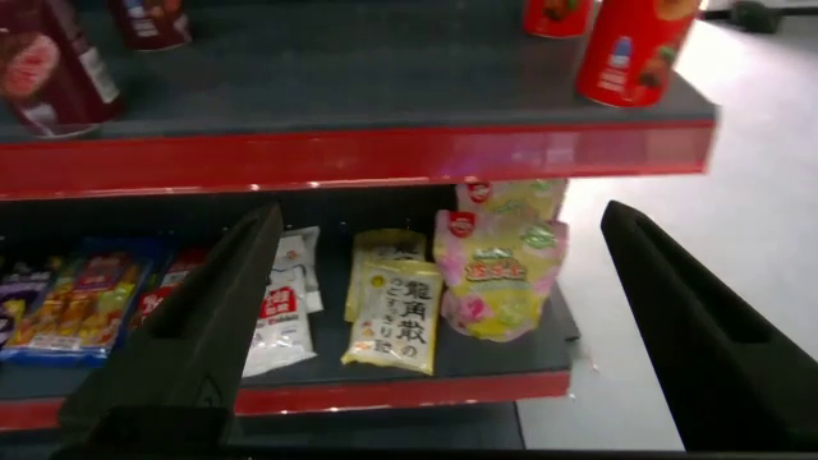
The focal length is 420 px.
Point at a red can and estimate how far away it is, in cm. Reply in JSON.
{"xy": [639, 51], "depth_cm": 28.7}
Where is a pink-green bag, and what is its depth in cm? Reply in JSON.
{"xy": [497, 276], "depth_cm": 58.2}
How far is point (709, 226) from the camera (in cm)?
167.2
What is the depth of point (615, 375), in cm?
124.8
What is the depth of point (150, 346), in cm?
7.2
